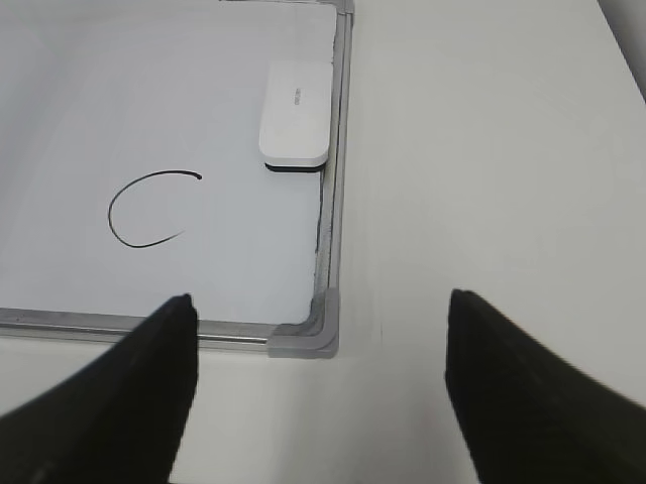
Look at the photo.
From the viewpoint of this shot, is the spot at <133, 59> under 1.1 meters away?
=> Yes
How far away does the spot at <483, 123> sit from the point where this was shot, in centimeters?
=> 47.9 centimeters
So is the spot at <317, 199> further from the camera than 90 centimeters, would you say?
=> No
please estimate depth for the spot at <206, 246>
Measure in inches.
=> 15.5 inches
